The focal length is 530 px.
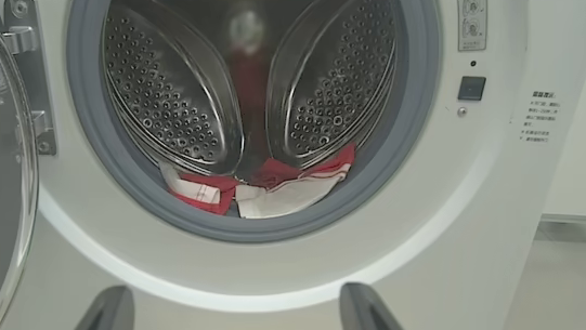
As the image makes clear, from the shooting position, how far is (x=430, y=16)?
409 millimetres

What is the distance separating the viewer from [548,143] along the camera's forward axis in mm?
455

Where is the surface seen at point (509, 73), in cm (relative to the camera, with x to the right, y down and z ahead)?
(16.4, -6.9, 43.2)

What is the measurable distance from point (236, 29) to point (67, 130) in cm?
31.9

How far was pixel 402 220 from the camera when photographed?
476mm

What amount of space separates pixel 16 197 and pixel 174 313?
8.32 inches

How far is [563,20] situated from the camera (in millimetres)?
417

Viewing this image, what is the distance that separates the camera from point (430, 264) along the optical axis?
48.8cm

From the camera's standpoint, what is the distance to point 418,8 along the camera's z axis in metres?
0.40

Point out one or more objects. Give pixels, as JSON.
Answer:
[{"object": "drum", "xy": [183, 89]}, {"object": "clothes", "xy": [260, 190]}]

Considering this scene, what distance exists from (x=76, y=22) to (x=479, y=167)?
33.4 cm

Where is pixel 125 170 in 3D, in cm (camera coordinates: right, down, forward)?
(-13.6, 0.4, 42.0)

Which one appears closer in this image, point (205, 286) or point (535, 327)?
point (205, 286)

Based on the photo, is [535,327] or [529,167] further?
[535,327]

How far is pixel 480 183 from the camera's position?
0.46m

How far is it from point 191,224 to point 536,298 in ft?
2.78

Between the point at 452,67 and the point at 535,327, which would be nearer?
the point at 452,67

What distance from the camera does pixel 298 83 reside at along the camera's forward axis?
71.8 centimetres
